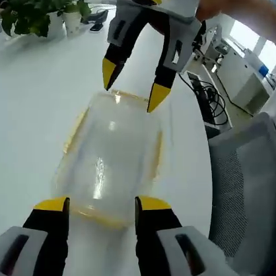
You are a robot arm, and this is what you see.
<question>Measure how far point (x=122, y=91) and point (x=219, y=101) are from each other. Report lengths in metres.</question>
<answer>Around 0.443 metres, point to point.</answer>
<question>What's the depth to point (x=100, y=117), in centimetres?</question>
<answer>Estimated at 26.5 centimetres.</answer>
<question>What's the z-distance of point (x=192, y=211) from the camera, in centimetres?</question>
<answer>Around 22.1 centimetres.</answer>
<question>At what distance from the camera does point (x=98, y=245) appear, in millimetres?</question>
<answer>Roughly 160 millimetres from the viewpoint.</answer>
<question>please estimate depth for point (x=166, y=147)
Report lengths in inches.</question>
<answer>Roughly 10.7 inches.</answer>
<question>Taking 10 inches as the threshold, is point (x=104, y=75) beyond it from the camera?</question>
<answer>no</answer>
